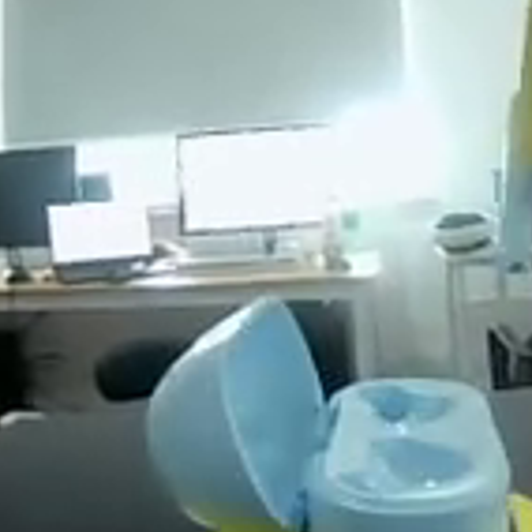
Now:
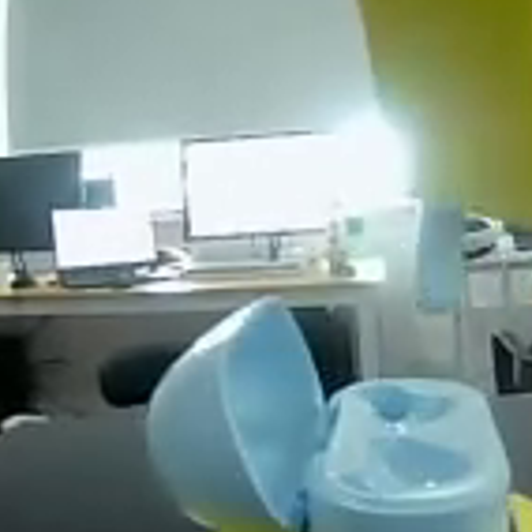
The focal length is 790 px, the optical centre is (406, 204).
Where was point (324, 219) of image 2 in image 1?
[320, 213]
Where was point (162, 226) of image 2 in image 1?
[158, 221]
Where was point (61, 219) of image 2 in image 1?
[57, 214]
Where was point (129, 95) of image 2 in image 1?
[125, 89]
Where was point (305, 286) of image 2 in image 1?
[301, 280]
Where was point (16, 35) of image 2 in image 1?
[13, 30]
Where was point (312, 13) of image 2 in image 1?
[309, 7]
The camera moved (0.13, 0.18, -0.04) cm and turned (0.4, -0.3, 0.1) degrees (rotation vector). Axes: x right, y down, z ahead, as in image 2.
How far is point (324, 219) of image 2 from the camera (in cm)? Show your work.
Same point in image 1: (320, 213)
Lens distortion: small
Corrected for the turn = (320, 213) rotated by (-0.4, 0.3, -0.1) degrees = (324, 219)
Parallax in x = 324 - 324 = 0 px, too small to triangulate
Depth: about 242.5 cm
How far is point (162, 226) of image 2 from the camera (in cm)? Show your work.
Same point in image 1: (158, 221)
Lens distortion: too large to triangulate
Depth: about 245.8 cm
